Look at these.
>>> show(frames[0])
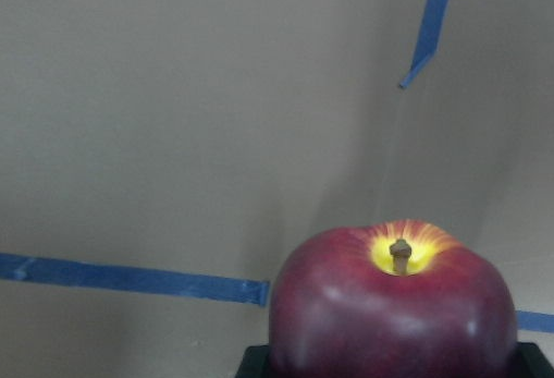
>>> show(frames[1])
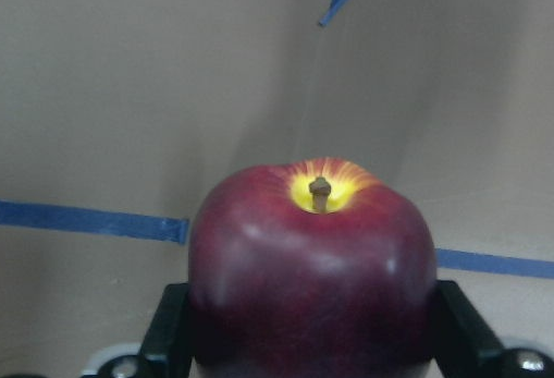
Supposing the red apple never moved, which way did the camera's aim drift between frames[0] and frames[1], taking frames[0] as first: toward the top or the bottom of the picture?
the bottom

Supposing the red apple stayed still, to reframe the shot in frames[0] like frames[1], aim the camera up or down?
down

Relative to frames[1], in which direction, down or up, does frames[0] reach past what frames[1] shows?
up

